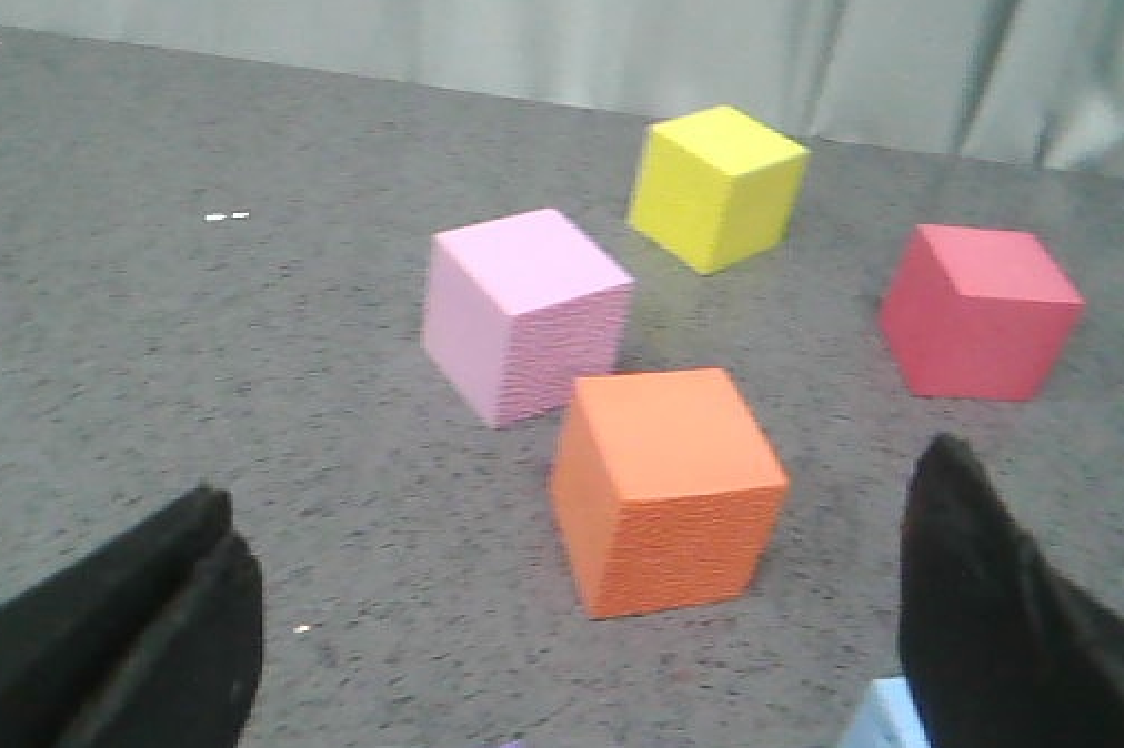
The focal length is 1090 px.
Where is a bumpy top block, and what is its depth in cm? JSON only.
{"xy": [718, 183], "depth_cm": 53.3}
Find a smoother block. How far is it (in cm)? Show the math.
Location: (667, 473)
Edge pixels: (660, 374), (678, 604)
Size in the image = √((678 − 660)² + (604 − 374)²) = 231 px
True size ≈ 8.1 cm
Depth = focal length × true size ÷ size in the image = 1090 × 8.1 ÷ 231 = 38.2 cm
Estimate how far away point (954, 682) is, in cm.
9.8
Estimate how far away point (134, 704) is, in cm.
8.0
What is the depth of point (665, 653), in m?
0.37
